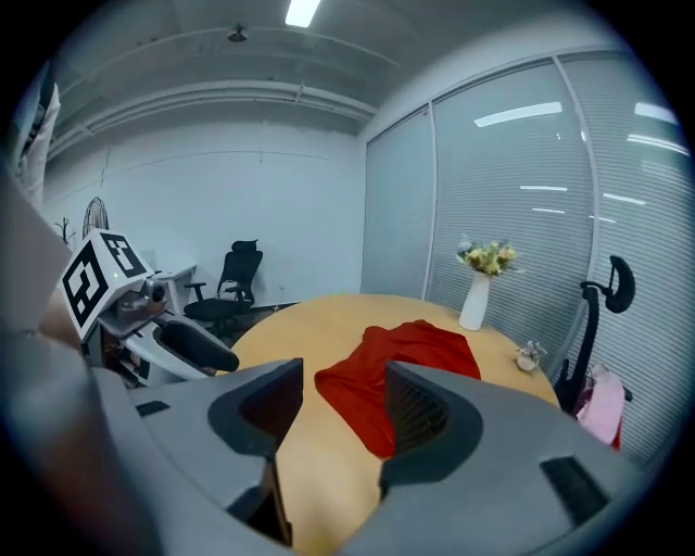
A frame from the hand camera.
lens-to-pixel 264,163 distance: 5.5 feet
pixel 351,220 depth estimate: 7.1 feet
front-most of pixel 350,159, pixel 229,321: Pixel 229,321
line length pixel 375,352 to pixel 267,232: 6.4 feet
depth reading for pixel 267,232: 6.2 feet
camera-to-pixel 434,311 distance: 2.4 feet
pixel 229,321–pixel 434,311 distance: 6.1 feet
